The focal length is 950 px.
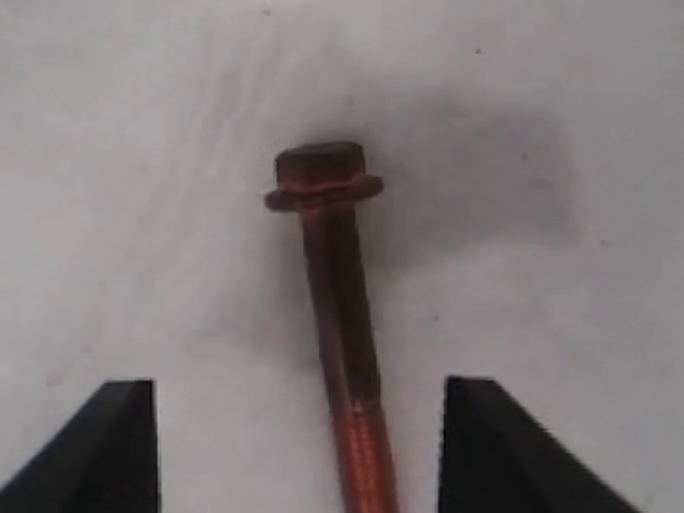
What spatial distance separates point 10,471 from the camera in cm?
16.9

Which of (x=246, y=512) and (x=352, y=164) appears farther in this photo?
(x=246, y=512)

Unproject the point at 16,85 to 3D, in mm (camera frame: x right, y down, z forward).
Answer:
(-56, -30, 160)

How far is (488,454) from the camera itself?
9.8 centimetres

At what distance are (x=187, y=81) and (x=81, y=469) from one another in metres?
0.087

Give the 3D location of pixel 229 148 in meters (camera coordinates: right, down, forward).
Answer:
(-0.020, -0.019, 0.165)

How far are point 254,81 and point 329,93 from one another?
0.044 feet

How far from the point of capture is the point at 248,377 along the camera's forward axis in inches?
6.72

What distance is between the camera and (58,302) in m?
0.166

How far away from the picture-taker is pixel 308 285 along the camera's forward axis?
0.169 meters

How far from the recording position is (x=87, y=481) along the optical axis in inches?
3.53

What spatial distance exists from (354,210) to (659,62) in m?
0.061

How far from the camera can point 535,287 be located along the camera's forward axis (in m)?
0.173

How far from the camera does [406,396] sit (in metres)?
0.174

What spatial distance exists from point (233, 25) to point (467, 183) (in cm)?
5.0
